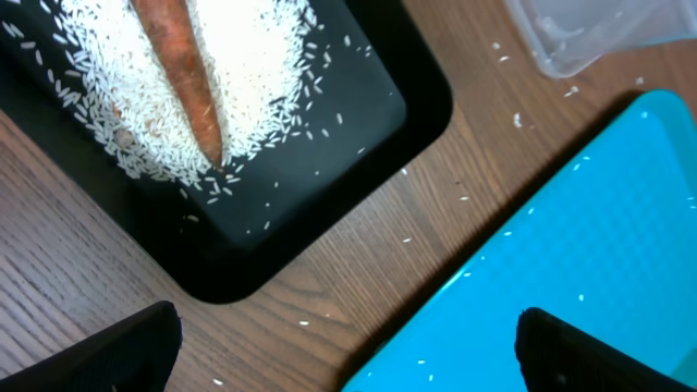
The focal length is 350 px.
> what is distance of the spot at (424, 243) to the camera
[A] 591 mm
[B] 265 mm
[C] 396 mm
[B] 265 mm
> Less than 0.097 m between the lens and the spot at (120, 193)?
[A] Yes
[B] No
[B] No
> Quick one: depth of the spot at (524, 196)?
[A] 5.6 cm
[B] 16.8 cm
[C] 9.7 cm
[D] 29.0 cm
[D] 29.0 cm
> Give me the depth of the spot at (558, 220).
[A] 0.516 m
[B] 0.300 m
[B] 0.300 m
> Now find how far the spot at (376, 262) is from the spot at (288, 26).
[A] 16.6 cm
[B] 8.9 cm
[A] 16.6 cm
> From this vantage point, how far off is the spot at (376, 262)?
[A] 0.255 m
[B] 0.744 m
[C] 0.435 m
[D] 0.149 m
[A] 0.255 m
